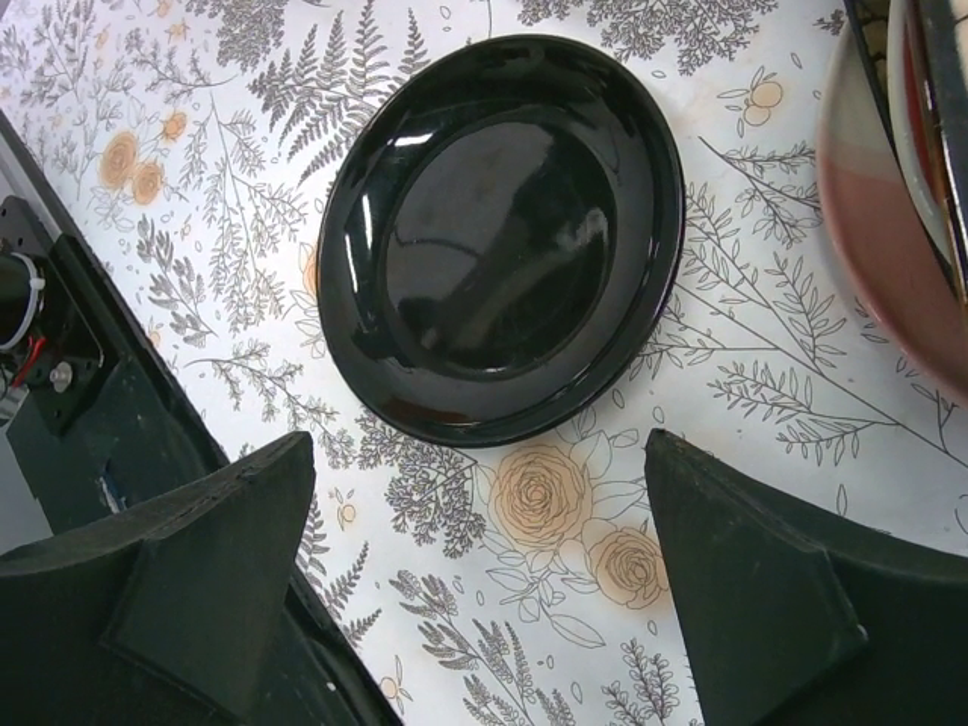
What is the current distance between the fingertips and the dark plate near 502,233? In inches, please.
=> 3.8
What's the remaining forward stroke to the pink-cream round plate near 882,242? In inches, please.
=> 2.3
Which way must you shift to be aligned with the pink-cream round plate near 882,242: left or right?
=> right
